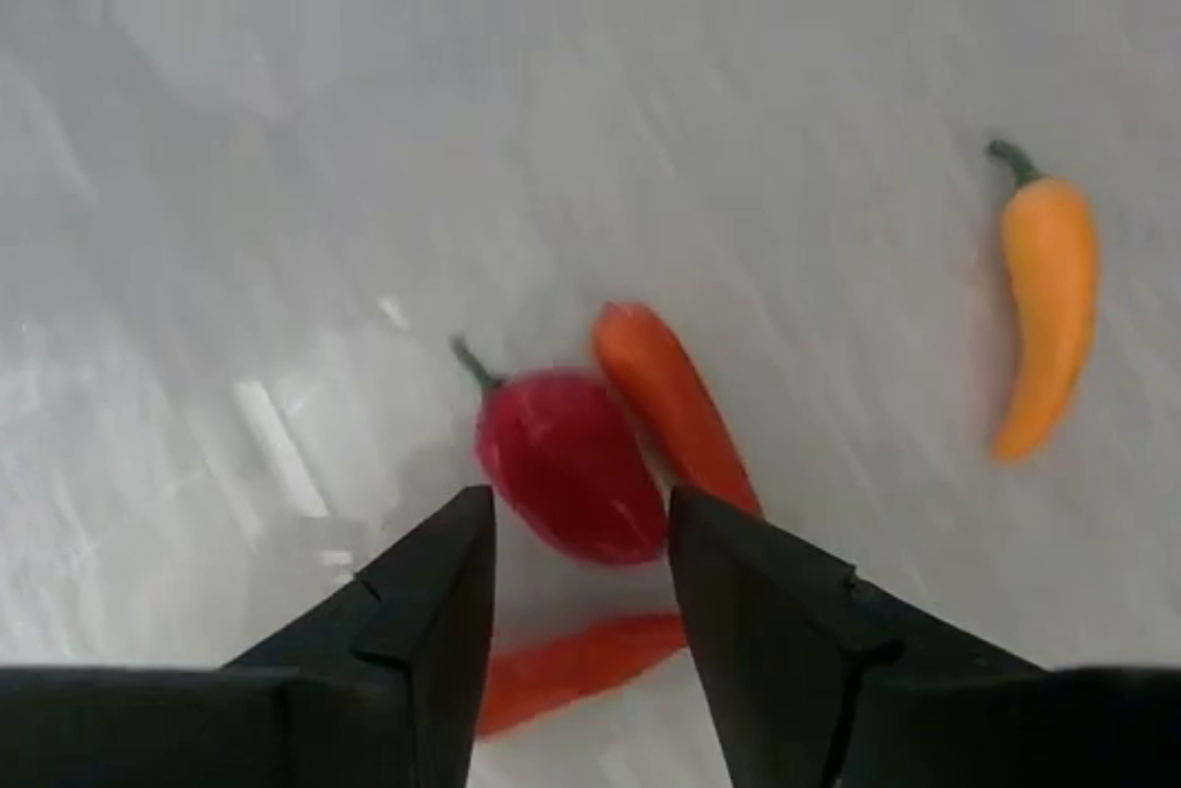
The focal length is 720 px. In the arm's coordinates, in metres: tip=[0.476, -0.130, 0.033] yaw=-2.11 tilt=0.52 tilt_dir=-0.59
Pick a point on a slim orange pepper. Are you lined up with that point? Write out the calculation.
Slim orange pepper: pixel (1042, 298)
Spot straight below the gripper: (583, 530)
Gap right in the image ≈ 0.085 m
Gap up in the image ≈ 0.041 m
Image right, in the arm's axes = (cos(yaw), sin(yaw)) = (cos(-2.11), sin(-2.11)) = (-0.513, -0.858)
Image up, in the arm's axes = (-sin(yaw), cos(yaw)) = (0.858, -0.513)
Move = gap right · image right + gap up · image up = 0.085 · (-0.513, -0.858) + 0.041 · (0.858, -0.513) = (-0.008, -0.094) m
New position = tip + move = (0.476, -0.130) + (-0.008, -0.094) = (0.468, -0.224) m
Length of the move = √((-0.008)² + (-0.094)²) = 0.094 m
Lined up (within 0.02 m)? 0.094 ≥ 0.02, so no
